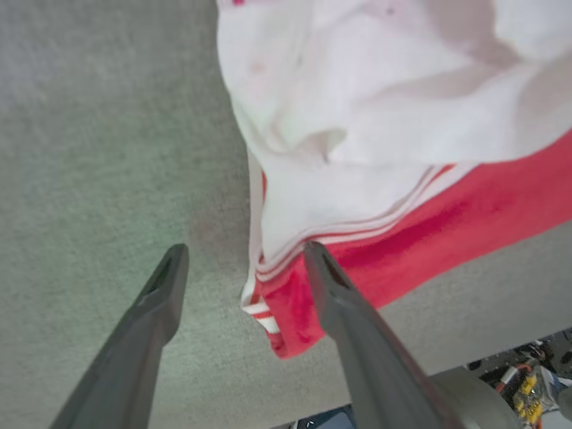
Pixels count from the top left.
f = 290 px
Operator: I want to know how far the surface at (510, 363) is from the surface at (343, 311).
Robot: approximately 73.6 centimeters
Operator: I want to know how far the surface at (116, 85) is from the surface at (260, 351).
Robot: approximately 14.0 centimeters
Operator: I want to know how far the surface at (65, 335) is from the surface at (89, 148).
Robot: approximately 9.1 centimeters
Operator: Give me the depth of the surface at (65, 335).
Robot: approximately 12.5 centimeters
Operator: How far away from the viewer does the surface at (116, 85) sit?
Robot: approximately 9.5 centimeters
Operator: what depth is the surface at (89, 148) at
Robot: approximately 10.1 centimeters
